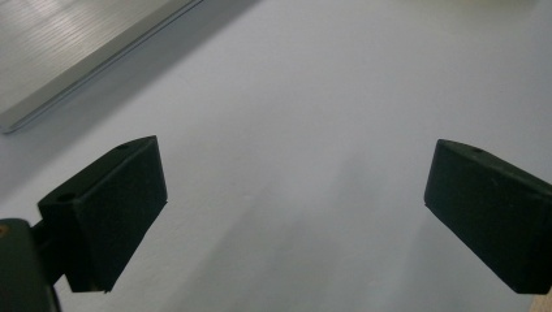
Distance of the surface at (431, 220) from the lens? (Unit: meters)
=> Somewhere near 0.133 meters.
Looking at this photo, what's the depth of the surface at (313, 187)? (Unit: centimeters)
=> Maybe 14.6 centimeters.
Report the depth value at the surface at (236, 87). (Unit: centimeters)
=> The camera is 18.4 centimeters from the surface at (236, 87).
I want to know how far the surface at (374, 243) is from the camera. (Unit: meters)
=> Looks like 0.129 meters.
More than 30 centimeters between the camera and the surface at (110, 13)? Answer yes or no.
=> no
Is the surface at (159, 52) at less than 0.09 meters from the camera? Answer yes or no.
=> no
